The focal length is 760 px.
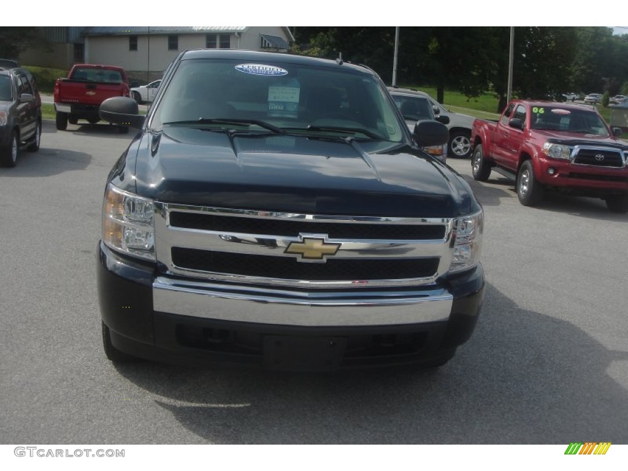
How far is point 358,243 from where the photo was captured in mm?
3596

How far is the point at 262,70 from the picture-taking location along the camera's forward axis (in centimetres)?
532

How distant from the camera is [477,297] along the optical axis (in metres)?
3.95

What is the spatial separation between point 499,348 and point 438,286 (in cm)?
149

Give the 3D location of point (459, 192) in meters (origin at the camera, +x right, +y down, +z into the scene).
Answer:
(0.77, -0.23, 3.99)

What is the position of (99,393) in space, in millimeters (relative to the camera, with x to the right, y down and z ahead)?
(-1132, 832, 3988)

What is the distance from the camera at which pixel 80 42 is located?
5578cm

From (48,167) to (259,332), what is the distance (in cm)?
1092

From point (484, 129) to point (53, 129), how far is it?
1233 centimetres

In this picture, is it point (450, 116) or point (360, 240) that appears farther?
point (450, 116)

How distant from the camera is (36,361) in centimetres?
441

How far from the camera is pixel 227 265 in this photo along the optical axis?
3.60 meters

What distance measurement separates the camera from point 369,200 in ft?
11.9

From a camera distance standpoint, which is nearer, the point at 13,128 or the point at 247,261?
the point at 247,261

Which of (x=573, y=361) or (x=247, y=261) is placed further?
(x=573, y=361)

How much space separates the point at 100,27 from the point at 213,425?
54488mm

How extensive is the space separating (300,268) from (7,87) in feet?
38.7

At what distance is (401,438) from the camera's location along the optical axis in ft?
12.1

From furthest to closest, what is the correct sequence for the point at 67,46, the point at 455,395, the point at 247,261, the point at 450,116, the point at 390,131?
the point at 67,46
the point at 450,116
the point at 390,131
the point at 455,395
the point at 247,261

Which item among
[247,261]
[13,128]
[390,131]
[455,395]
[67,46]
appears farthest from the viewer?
[67,46]

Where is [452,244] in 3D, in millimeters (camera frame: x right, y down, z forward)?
(699, 45, 3812)

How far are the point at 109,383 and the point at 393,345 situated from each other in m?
1.57

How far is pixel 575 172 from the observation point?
11.8 m
